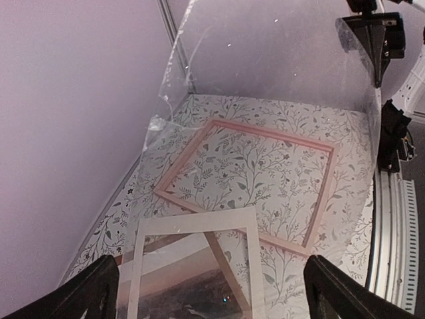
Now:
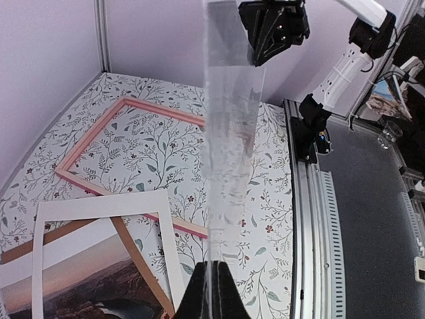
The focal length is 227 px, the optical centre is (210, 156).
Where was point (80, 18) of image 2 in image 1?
[157, 50]
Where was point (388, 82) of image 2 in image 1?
out of view
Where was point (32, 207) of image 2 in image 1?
[133, 223]
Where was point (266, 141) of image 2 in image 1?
[349, 152]
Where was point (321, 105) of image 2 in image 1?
[401, 111]
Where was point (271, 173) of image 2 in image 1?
[353, 185]
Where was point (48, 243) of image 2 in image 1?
[147, 253]
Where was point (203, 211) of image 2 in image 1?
[287, 225]
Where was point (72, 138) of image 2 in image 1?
[168, 160]
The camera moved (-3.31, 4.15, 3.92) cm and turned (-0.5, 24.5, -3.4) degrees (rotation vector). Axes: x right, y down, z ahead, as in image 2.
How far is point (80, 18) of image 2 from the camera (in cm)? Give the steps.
Same point in image 1: (157, 50)
Lens distortion: too large to triangulate
Estimated depth ~ 56.5 cm
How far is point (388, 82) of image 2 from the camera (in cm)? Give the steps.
Same point in image 1: out of view, so can't triangulate
Estimated depth ~ 93.3 cm
